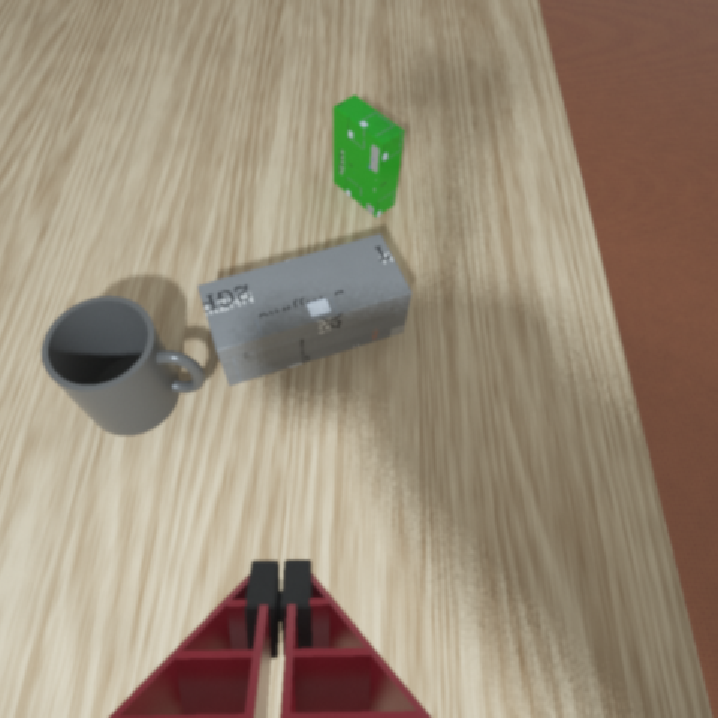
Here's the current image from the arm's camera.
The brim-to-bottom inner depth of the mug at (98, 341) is 0.081 m.
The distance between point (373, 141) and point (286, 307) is 0.176 m.
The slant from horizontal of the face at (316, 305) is 0 degrees.
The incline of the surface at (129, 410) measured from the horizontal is 89 degrees.
